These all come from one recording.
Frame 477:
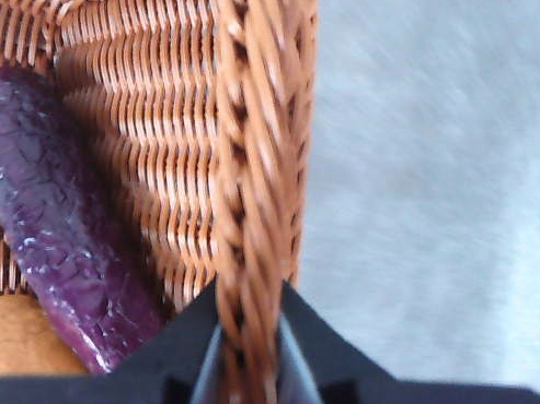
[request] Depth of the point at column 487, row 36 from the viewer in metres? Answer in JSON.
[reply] {"estimate_m": 0.206}
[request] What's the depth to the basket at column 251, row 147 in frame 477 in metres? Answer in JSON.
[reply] {"estimate_m": 0.100}
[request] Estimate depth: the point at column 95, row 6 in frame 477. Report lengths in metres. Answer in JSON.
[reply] {"estimate_m": 0.201}
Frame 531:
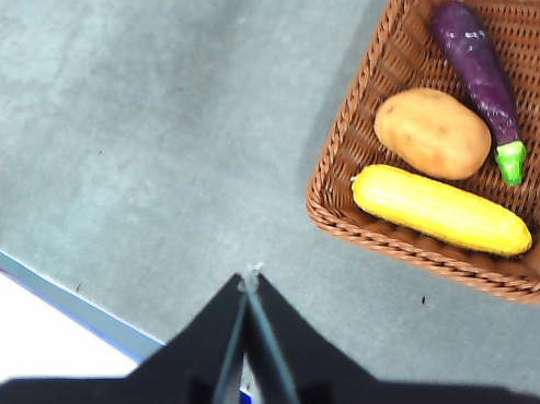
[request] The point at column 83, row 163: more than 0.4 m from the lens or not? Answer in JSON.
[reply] {"estimate": true}
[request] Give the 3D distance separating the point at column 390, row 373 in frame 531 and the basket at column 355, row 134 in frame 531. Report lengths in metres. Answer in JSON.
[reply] {"estimate_m": 0.192}
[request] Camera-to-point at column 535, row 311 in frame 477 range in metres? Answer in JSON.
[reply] {"estimate_m": 0.199}
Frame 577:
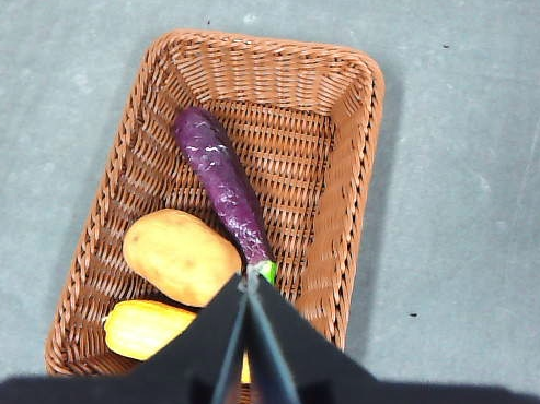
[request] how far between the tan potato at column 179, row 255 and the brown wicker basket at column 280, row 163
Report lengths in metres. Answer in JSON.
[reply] {"estimate_m": 0.133}
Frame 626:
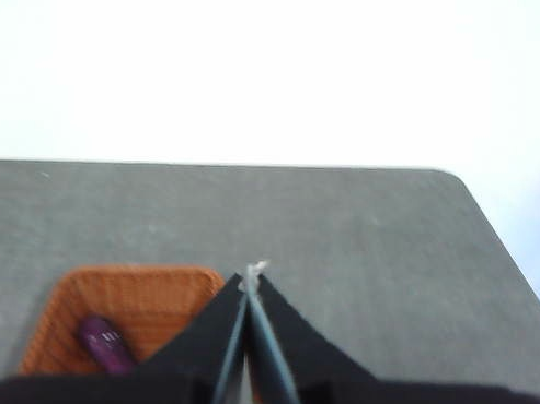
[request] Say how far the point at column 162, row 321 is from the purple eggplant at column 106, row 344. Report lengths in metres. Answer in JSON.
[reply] {"estimate_m": 0.095}
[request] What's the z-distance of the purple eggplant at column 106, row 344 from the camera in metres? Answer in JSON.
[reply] {"estimate_m": 0.513}
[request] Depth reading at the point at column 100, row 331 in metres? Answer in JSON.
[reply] {"estimate_m": 0.524}
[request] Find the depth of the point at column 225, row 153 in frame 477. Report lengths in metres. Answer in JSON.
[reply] {"estimate_m": 0.101}
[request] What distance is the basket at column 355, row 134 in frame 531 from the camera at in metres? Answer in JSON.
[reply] {"estimate_m": 0.411}
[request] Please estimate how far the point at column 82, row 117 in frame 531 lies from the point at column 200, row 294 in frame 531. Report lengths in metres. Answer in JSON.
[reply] {"estimate_m": 0.282}
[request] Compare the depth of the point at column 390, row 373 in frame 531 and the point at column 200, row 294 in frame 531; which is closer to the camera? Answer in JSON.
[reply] {"estimate": "point at column 390, row 373 in frame 531"}
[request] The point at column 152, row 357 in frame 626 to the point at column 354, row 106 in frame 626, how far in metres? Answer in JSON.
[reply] {"estimate_m": 0.792}
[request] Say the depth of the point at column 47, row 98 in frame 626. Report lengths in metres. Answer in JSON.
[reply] {"estimate_m": 0.804}
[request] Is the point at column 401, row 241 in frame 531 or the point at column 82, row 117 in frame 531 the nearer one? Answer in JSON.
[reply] {"estimate": "point at column 401, row 241 in frame 531"}
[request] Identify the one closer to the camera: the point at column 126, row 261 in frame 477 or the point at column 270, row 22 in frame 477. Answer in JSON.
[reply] {"estimate": "point at column 270, row 22 in frame 477"}
